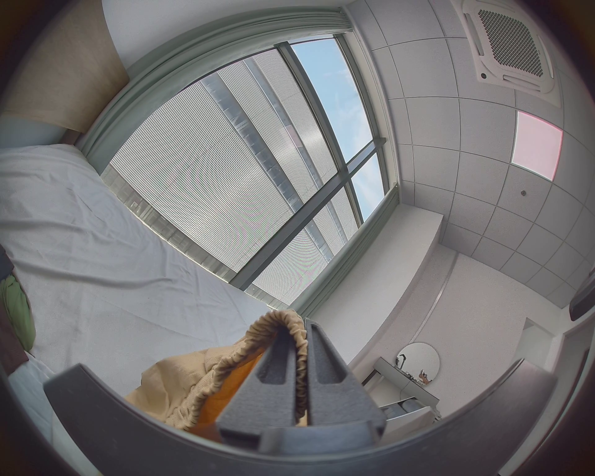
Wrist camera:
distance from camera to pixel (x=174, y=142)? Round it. I'd say 0.8 m.
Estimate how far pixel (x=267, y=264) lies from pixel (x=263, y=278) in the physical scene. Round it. About 0.2 m, straight-line.
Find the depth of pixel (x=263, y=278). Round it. I'd say 1.5 m.
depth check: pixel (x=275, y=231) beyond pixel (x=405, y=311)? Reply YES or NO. NO
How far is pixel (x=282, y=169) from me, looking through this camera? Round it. It's about 1.3 m away.
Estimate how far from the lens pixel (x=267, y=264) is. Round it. I'd say 1.4 m.
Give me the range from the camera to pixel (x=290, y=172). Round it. Pixel (x=290, y=172) sits about 1.4 m away.
